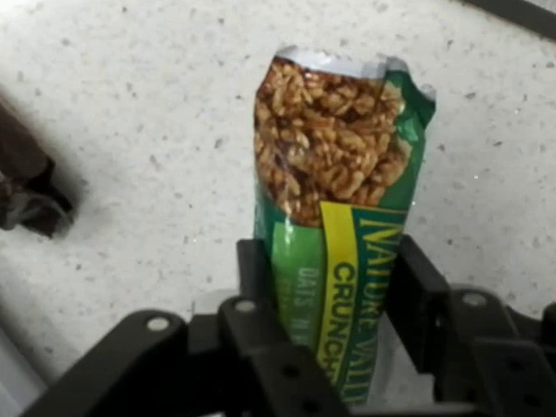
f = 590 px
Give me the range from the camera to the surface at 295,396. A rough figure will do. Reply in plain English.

Approximately 4 in.

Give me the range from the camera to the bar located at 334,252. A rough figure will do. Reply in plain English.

Approximately 6 in.

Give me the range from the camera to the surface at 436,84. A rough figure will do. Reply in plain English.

Approximately 7 in.

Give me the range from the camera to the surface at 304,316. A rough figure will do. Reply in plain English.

Approximately 6 in.

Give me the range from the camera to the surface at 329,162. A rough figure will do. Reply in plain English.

Approximately 6 in.

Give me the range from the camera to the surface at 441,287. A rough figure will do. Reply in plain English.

Approximately 6 in.

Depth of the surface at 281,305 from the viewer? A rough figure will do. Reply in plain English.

I'd say 6 in.

